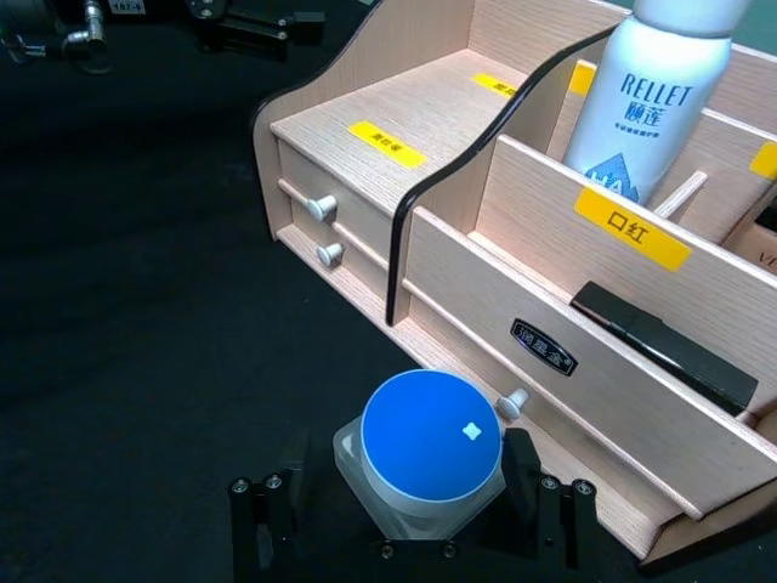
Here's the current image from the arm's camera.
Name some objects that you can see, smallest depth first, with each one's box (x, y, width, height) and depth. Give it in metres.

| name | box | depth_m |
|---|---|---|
| white spray bottle | [563, 0, 187, 205] | 0.170 |
| wooden desktop organizer | [254, 0, 523, 570] | 0.242 |

